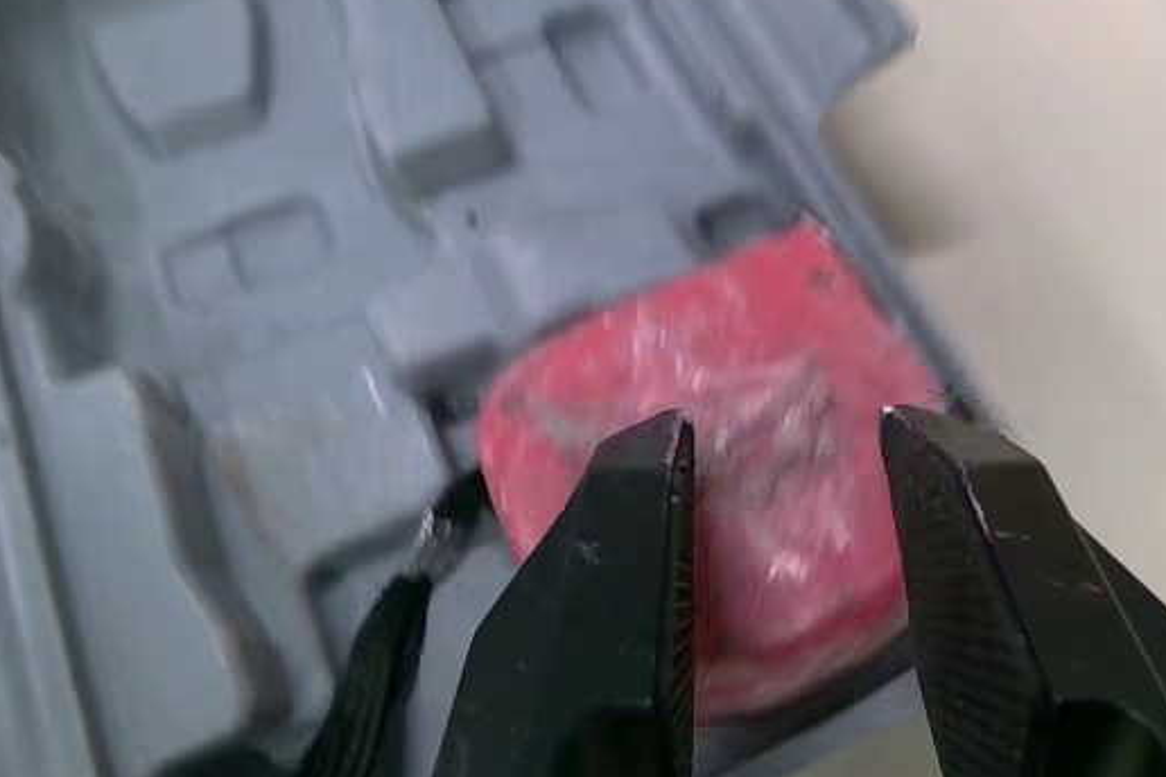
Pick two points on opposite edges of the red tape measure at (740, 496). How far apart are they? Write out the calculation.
Actual span ≈ 5.6 cm
Endpoints: (627, 301), (842, 672)
Span in pixels = √((842 − 627)² + (672 − 301)²) = 429 px
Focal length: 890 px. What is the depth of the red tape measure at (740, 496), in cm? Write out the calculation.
Distance from the camera = focal length × actual span / span in pixels = 890 × 5.6 / 429 = 11.6 cm
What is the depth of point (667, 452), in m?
0.088
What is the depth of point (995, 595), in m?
0.065
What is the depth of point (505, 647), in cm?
6.4
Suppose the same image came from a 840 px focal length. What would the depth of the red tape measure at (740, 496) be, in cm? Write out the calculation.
Distance from the camera = focal length × actual span / span in pixels = 840 × 5.6 / 429 = 11.0 cm
